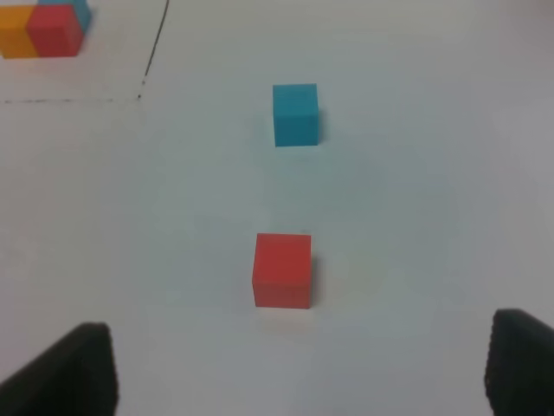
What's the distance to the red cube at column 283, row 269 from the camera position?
34.7 cm
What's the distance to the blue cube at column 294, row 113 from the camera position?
44.3 cm
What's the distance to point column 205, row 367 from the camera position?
34.9 cm
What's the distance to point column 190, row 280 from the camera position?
39.0 cm
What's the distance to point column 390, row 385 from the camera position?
33.6 cm
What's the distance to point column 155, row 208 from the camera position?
43.3 cm
